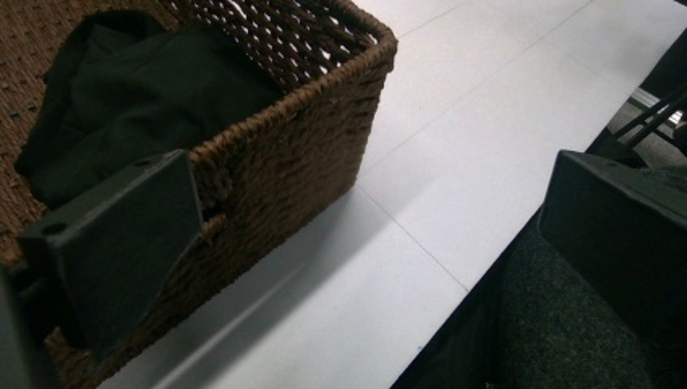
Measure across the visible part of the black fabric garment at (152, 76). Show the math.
Physical span ≈ 12.3 cm
Edges: (33, 129), (231, 41)
Span in the image = √((231 − 33)² + (129 − 41)²) = 217 px
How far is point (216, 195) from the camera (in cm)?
12.4
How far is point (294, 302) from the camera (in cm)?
20.4
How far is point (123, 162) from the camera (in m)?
0.15
